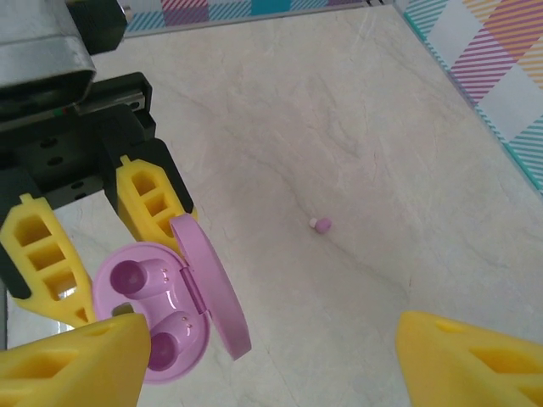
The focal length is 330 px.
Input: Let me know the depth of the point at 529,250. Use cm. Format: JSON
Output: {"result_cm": 44.8}
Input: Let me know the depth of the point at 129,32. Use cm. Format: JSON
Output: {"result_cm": 61.2}
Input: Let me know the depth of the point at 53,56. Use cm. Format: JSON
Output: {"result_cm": 8.6}
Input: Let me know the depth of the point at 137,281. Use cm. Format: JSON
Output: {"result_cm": 13.9}
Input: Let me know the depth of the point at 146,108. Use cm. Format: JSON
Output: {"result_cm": 17.4}
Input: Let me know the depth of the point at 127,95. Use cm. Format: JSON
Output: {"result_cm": 15.9}
